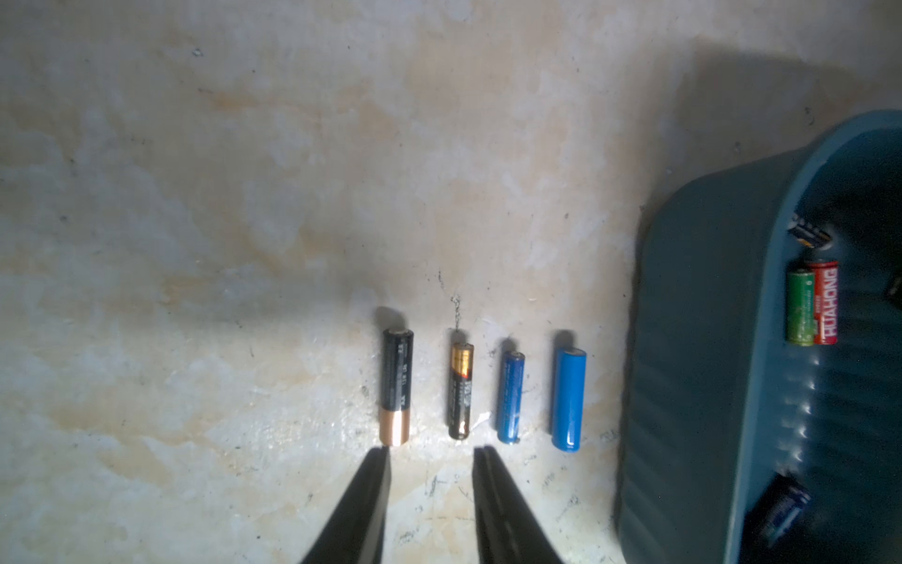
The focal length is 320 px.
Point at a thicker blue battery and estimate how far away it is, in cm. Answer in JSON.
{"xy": [571, 357], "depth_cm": 15.5}
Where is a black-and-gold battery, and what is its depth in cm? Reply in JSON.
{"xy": [399, 337], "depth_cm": 13.6}
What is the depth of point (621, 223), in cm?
16.4
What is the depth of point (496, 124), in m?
0.145
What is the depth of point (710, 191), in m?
0.136
